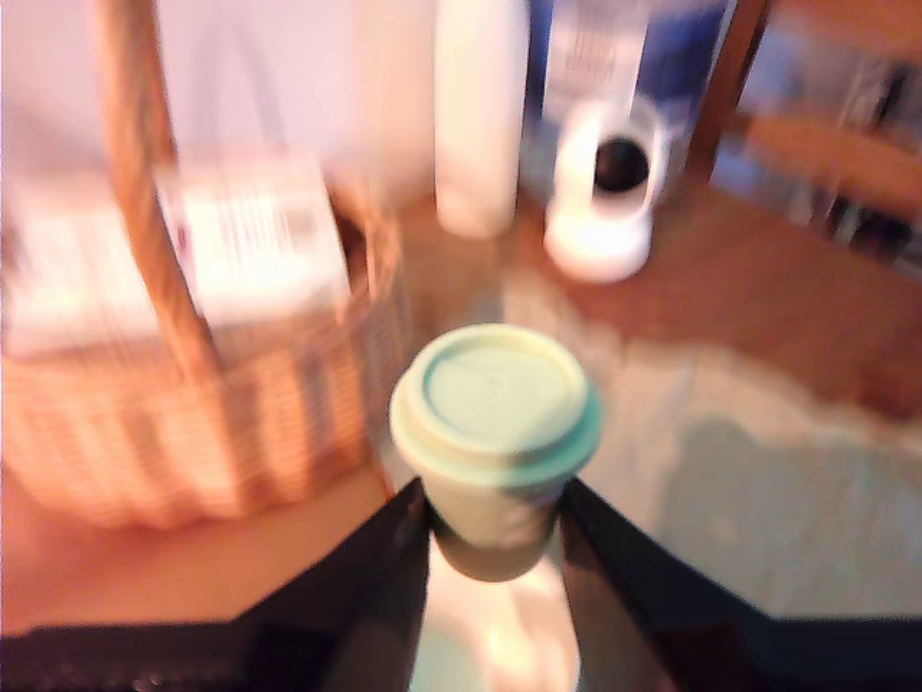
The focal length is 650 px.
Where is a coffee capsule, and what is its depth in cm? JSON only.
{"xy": [494, 428], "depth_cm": 10.1}
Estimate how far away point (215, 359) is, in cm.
26.5
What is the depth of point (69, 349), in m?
0.282
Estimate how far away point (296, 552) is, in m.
0.336
